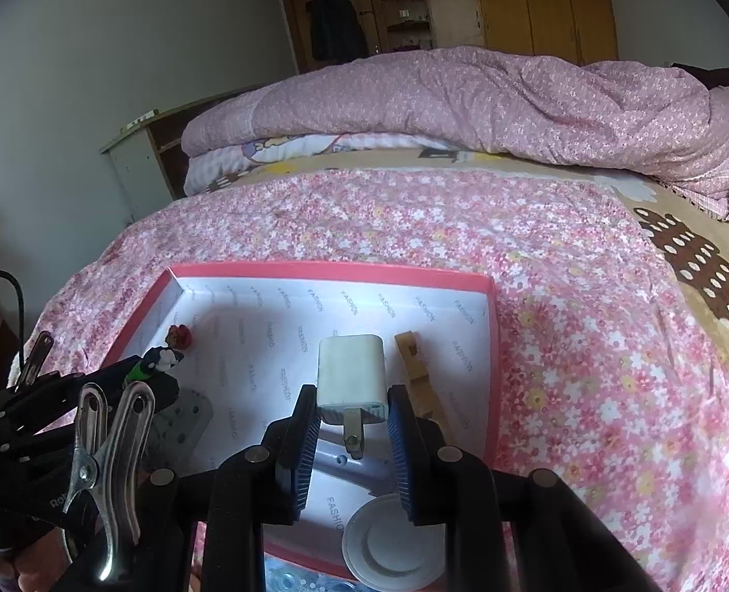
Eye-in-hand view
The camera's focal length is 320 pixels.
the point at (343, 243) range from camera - 30.4 centimeters
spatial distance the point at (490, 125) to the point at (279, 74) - 284.5 centimeters
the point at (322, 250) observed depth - 29.9 centimeters
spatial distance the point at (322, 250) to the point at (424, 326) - 14.0 centimeters
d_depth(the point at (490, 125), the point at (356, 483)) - 35.8 centimeters
